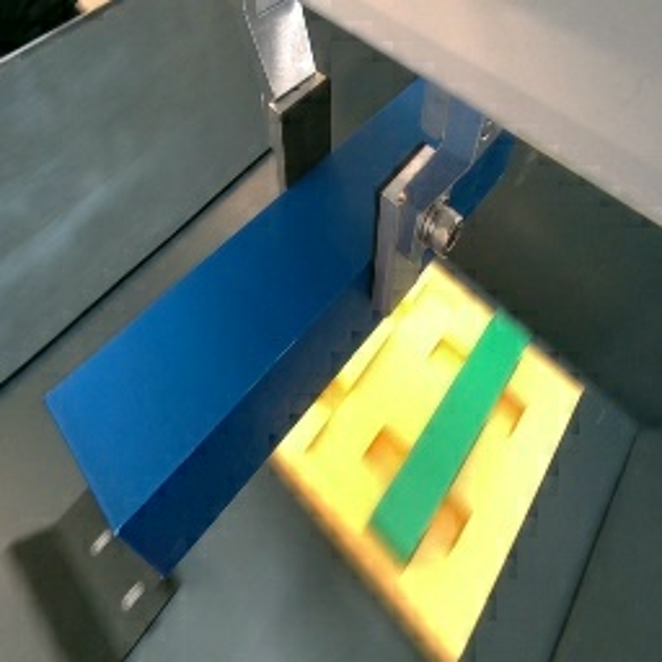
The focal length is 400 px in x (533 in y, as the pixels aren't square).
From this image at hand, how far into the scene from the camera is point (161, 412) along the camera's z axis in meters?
0.114

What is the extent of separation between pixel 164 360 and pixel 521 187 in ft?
1.249

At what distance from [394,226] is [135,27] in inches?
20.91

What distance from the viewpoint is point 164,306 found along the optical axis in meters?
0.131

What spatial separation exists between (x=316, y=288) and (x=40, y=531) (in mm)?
379

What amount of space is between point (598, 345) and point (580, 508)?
0.418ft

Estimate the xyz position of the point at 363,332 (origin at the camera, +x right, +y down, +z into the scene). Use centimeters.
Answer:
(1.6, 0.0, 16.0)

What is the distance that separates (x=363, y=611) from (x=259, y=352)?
0.304 metres

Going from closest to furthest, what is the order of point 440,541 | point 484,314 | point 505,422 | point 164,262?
point 440,541
point 505,422
point 484,314
point 164,262

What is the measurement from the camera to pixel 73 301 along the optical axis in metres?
0.470

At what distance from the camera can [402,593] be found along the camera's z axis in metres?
0.318

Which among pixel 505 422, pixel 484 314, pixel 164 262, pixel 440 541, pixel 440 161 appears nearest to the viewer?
pixel 440 161

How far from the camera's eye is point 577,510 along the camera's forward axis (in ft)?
1.297

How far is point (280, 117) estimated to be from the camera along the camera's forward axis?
0.461 ft

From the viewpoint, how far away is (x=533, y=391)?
1.278 ft

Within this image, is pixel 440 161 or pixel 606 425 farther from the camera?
pixel 606 425

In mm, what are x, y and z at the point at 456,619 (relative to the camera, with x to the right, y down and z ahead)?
(103, 168, 310)

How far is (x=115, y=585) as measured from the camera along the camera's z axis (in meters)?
0.357

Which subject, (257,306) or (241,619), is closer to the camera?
(257,306)

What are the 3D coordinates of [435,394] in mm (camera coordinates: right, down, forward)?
(108, 46, 389)

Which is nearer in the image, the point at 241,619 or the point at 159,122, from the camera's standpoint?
the point at 241,619

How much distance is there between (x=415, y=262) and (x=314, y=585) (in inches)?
12.04

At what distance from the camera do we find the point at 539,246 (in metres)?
0.411
